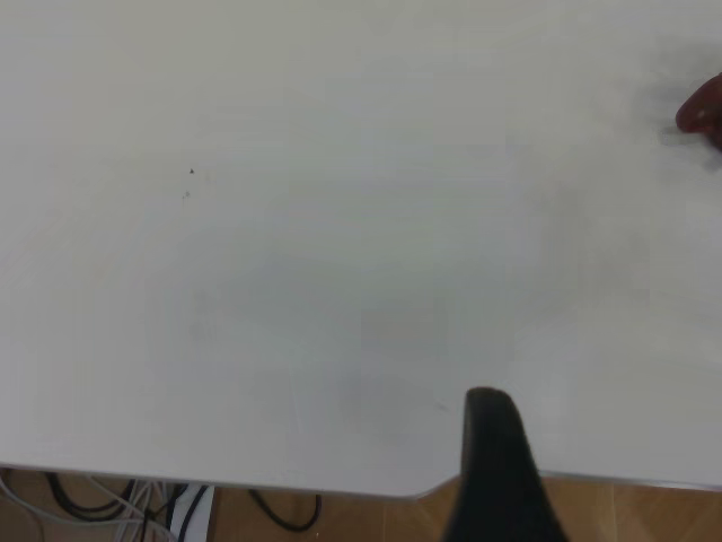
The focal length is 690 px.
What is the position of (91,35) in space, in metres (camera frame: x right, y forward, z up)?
(-0.238, 0.600, 0.210)

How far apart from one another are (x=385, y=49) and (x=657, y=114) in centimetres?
23.9

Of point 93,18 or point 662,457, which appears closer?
point 662,457

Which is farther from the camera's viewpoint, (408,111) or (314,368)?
(408,111)

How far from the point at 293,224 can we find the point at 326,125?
0.317 ft

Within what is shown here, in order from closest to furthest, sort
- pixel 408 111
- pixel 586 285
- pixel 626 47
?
1. pixel 586 285
2. pixel 408 111
3. pixel 626 47

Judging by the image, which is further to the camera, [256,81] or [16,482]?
[16,482]

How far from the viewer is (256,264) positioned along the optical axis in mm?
513

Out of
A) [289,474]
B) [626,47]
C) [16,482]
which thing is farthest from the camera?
[16,482]

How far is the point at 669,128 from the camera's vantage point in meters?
0.586

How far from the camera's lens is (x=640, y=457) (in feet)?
1.525

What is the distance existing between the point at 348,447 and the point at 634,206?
29.6 centimetres

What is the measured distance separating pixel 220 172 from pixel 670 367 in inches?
14.40

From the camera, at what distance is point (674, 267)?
529 mm

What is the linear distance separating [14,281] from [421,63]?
0.370 meters

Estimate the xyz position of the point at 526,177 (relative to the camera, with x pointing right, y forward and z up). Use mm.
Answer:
(127, 558, 82)

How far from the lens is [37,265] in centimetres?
50.5

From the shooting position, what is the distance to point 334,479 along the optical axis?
17.72 inches

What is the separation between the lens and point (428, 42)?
2.020 ft

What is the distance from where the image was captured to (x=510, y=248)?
52.9cm

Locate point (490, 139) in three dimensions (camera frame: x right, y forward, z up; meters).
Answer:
(0.100, 0.573, 0.116)

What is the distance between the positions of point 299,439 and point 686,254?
12.74 inches

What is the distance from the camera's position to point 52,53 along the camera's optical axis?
1.935 feet
